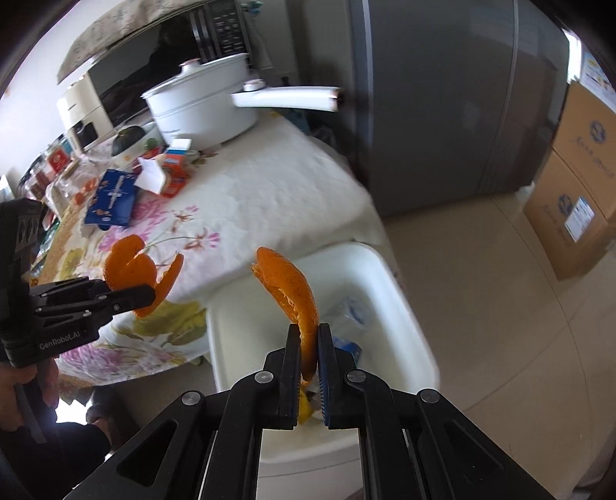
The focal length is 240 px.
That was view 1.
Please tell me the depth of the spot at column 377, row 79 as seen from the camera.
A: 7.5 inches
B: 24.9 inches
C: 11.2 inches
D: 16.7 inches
C: 11.2 inches
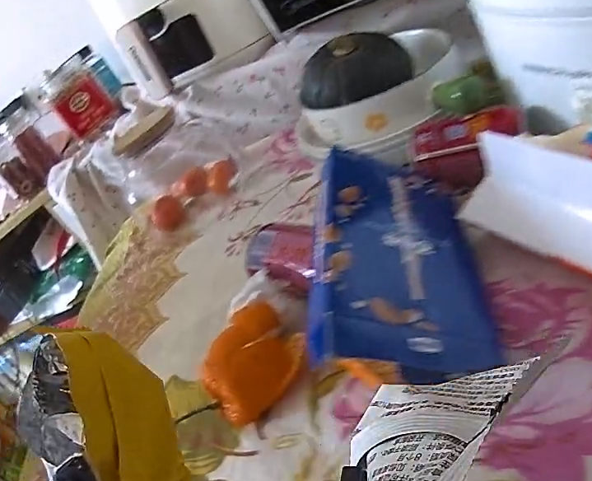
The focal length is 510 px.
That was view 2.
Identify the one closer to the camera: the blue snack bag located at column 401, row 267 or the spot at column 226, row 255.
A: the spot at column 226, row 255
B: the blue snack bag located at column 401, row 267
B: the blue snack bag located at column 401, row 267
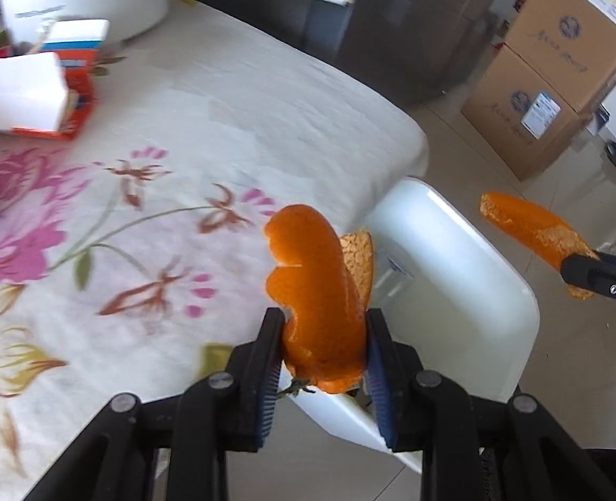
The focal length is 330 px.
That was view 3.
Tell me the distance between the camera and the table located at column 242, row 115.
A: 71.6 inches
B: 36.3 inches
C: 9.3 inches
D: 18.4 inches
C: 9.3 inches
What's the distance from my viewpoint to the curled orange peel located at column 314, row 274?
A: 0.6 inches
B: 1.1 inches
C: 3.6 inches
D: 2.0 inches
C: 3.6 inches
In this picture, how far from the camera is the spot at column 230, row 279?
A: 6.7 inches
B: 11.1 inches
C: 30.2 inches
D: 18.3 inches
A: 6.7 inches
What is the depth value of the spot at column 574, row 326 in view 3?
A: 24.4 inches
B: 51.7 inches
A: 24.4 inches
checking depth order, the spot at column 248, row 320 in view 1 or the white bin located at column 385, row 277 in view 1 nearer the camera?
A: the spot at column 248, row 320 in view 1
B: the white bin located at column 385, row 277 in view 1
B: the white bin located at column 385, row 277 in view 1
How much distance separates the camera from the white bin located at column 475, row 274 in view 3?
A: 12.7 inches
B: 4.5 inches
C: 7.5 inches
A: 12.7 inches
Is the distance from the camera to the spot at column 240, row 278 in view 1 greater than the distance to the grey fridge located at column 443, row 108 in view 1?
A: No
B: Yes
A: No
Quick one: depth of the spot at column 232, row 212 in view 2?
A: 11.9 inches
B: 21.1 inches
B: 21.1 inches
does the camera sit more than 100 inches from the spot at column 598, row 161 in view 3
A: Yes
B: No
B: No
